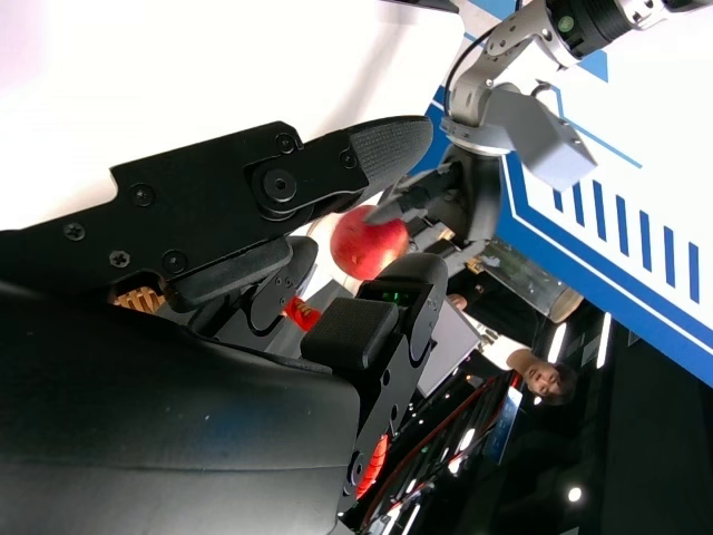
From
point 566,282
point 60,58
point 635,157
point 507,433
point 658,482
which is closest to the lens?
point 60,58

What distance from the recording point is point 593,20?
13.35 inches

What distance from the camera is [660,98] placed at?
2.862 feet

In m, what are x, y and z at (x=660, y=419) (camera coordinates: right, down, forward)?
(2.219, 1.105, 3.207)

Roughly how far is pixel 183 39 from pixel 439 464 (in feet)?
16.965

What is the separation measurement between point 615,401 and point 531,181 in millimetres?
3343

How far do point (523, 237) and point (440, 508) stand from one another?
4339mm

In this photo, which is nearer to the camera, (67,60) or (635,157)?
(67,60)

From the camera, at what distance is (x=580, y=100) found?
98.5 cm

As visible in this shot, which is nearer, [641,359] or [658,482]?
[658,482]

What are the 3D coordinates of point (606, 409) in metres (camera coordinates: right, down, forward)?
(2.112, 1.193, 3.721)

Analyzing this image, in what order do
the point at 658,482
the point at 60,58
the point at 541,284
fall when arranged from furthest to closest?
the point at 658,482 → the point at 541,284 → the point at 60,58

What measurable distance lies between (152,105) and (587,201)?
3.634 feet

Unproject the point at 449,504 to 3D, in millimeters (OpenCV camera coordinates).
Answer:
(958, 2498, 4652)

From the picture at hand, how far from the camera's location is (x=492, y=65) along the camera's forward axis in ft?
1.207

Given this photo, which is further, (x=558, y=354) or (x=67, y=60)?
(x=558, y=354)

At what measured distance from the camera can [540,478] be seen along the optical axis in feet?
12.363

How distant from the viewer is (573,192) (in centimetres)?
111.8

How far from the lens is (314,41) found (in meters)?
0.339

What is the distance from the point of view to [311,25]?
32.2cm

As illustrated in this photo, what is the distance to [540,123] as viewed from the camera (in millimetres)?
298

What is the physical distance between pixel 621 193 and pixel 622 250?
0.498 feet

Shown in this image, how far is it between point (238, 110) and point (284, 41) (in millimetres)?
58
